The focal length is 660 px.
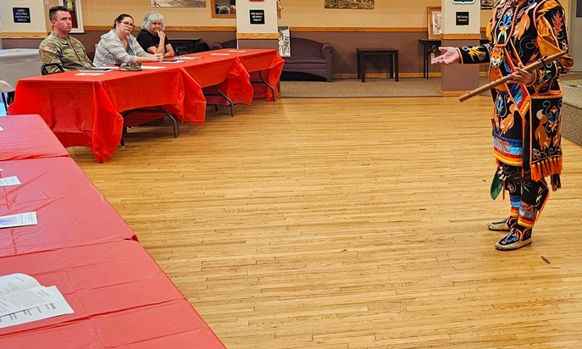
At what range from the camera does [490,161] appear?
18.6 ft

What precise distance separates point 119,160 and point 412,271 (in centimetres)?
343

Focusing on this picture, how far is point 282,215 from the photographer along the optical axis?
4.28 m

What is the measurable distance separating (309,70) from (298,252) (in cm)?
914

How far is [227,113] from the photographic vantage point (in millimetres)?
8607

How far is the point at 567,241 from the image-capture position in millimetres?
3660

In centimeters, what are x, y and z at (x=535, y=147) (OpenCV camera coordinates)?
(123, -13, 327)

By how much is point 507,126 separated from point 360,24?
10.2m

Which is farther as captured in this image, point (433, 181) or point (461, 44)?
point (461, 44)

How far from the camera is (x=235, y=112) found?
8.66 m

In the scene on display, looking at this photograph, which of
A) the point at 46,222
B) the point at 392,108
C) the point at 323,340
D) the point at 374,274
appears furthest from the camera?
the point at 392,108

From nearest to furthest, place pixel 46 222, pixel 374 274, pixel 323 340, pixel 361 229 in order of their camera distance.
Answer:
pixel 46 222 → pixel 323 340 → pixel 374 274 → pixel 361 229

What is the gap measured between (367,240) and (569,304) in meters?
1.20

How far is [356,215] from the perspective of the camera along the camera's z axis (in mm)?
4239

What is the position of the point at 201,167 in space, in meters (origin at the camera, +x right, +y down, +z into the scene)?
(-0.76, -0.06, 5.65)

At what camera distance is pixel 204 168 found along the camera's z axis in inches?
220

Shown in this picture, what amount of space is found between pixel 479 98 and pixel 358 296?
25.4ft

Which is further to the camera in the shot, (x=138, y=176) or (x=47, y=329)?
(x=138, y=176)

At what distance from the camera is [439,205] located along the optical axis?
4403mm

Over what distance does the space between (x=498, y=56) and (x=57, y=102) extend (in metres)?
3.93

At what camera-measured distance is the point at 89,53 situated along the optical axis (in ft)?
40.8

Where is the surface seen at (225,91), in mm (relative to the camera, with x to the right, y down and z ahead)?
(-855, -1085, 8663)

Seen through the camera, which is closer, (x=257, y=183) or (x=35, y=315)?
(x=35, y=315)
